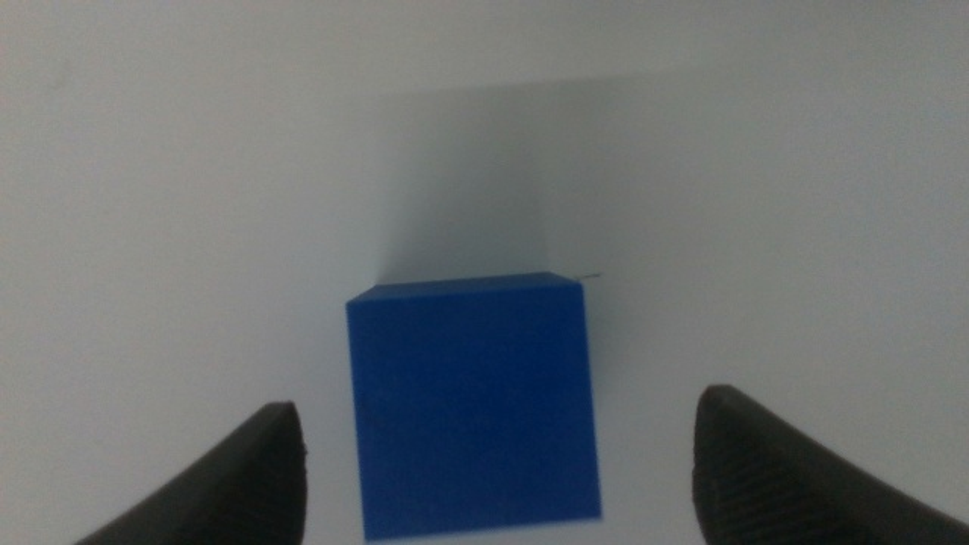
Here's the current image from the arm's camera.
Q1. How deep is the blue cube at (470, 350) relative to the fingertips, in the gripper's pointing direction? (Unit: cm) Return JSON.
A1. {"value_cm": 2.1}

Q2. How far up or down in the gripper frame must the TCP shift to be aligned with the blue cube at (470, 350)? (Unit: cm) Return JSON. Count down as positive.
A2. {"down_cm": -0.6}

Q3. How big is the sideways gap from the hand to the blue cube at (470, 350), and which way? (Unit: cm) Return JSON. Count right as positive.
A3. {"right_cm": -0.8}

